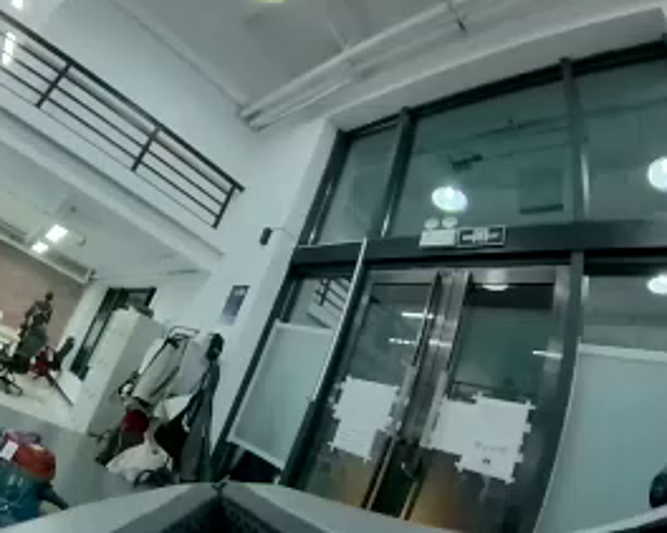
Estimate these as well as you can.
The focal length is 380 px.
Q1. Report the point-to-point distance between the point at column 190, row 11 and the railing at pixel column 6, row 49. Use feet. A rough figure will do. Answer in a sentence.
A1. Measured point to point, the point at column 190, row 11 and the railing at pixel column 6, row 49 are 8 ft apart.

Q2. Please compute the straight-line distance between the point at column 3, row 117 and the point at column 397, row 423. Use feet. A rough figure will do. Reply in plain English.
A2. Straight-line distance, the point at column 3, row 117 to the point at column 397, row 423: 15 ft.

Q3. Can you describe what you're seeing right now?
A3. I see a tilted view of a tall indoor space with dark-framed glass doors, a rack of hanging clothes, and an upper level with a black railing.

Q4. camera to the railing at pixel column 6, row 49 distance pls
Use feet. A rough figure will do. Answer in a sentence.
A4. In camera coordinates, the railing at pixel column 6, row 49 has a depth of 10 ft.

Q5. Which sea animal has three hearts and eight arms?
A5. An octopus.

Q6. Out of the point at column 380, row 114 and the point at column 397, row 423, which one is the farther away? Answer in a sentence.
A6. Ranking the point at column 380, row 114 and the point at column 397, row 423 by depth, the farther comes out as the point at column 380, row 114.

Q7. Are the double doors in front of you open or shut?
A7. They look shut.

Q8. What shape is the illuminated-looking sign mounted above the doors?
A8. It is rectangular.

